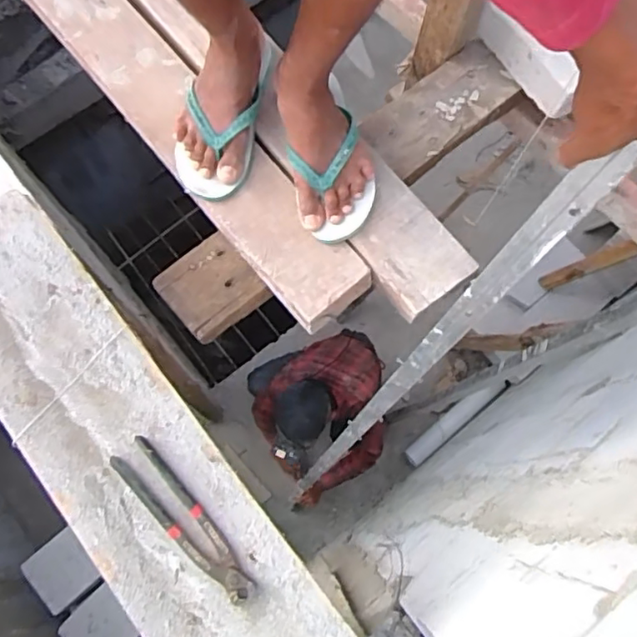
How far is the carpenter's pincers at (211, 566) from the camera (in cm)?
68.2
